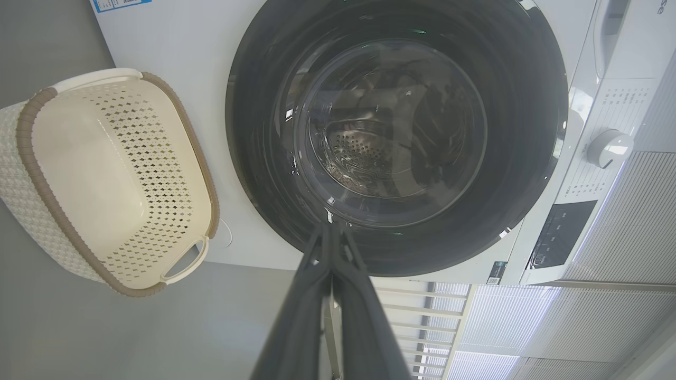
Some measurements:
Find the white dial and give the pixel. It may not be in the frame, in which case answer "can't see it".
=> x=610, y=149
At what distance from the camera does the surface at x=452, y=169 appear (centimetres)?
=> 39.5 cm from the camera.
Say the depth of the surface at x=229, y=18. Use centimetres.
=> I'd say 33.5 cm.
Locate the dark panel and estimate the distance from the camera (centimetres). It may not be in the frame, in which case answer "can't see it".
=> x=560, y=234, 43.5 cm
